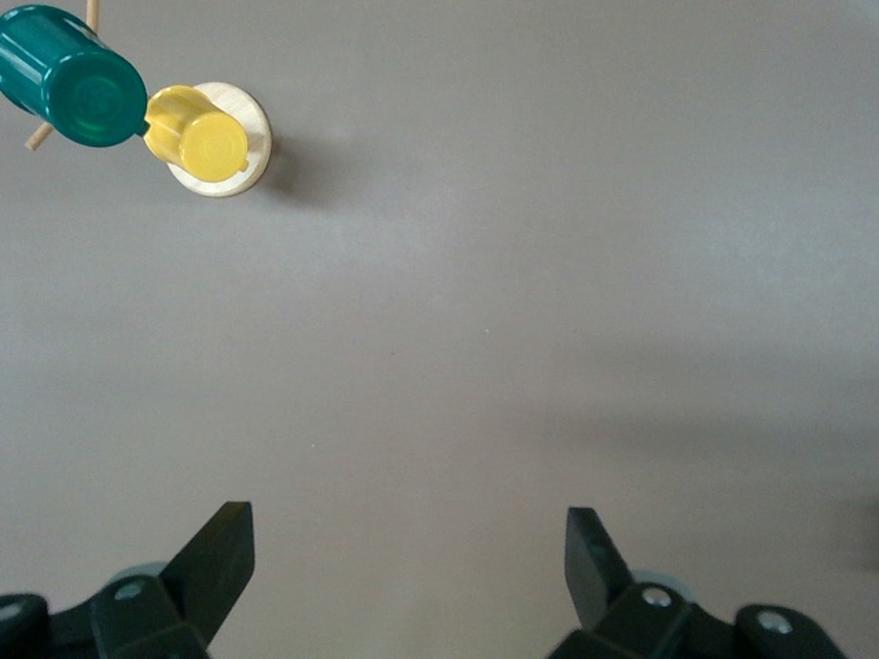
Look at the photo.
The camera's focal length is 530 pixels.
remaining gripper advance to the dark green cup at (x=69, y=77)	24.7 cm.
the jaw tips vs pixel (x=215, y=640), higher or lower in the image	Higher.
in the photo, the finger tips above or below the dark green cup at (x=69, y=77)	Below.
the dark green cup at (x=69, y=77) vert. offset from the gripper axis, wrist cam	Up: 23.2 cm.
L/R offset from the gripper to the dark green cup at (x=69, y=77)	Left: 26.7 cm.
